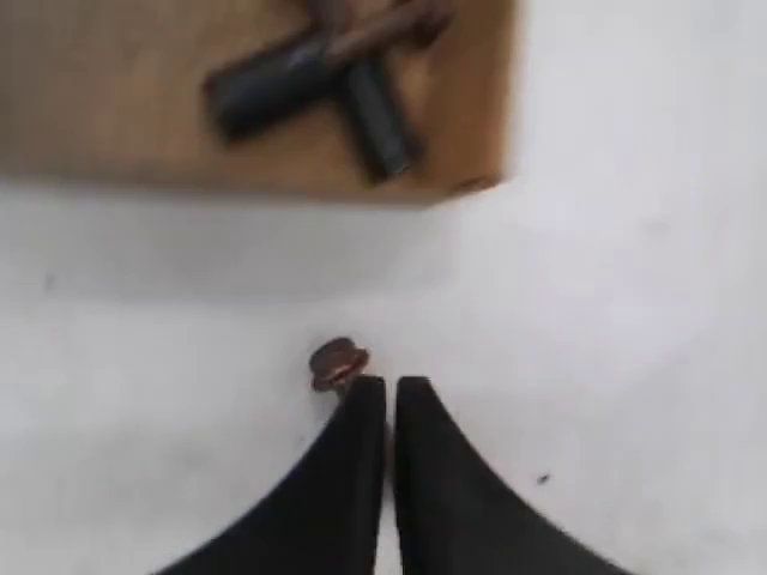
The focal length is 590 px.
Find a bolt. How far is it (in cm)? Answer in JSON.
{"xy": [338, 363], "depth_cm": 19.3}
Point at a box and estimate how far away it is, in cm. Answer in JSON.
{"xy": [120, 133], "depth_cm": 18.1}
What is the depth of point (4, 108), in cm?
16.7
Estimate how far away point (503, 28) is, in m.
0.180
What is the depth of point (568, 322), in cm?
25.6
